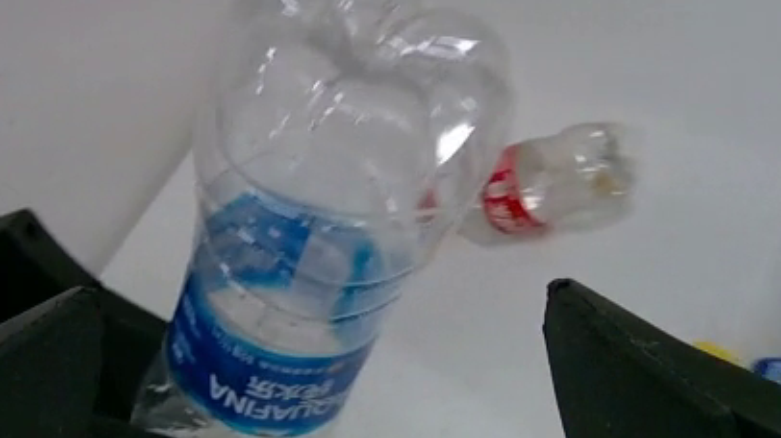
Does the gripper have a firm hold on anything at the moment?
It doesn't look like it; the jaws are apart
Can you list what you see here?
Two plastic bottles, black gripper jaws, small yellow and blue items, pale surface
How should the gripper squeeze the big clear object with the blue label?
Gently, as thin plastic dents easily
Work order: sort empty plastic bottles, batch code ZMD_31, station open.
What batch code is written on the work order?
The batch code on the work order is ZMD_31.
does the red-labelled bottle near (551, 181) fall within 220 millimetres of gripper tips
no
